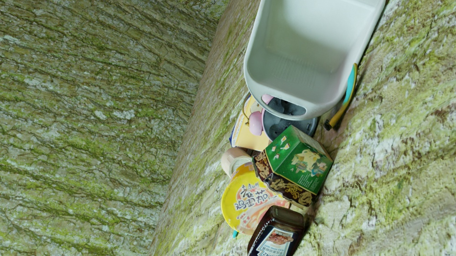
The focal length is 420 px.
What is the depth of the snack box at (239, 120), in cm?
130.8
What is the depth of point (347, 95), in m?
0.755
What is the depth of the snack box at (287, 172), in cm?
77.7
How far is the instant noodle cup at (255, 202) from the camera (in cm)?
88.9
